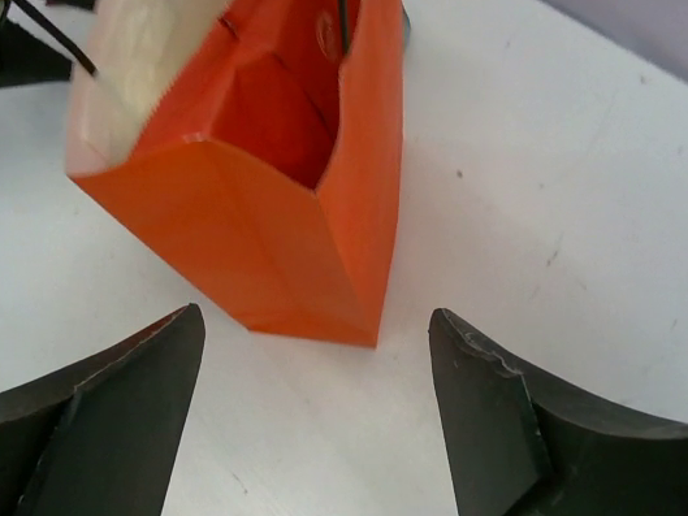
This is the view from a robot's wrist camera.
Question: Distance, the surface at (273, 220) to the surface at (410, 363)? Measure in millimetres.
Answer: 238 mm

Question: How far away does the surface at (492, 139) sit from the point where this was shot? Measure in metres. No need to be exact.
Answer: Roughly 0.49 m from the viewpoint.

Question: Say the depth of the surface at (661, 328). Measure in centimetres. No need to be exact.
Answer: Its depth is about 41 cm.

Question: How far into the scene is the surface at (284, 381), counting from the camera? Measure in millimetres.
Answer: The camera is 422 mm from the surface at (284, 381).

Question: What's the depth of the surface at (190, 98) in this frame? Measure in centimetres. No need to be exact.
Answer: Approximately 24 cm.

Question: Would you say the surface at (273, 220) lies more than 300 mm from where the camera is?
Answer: nope

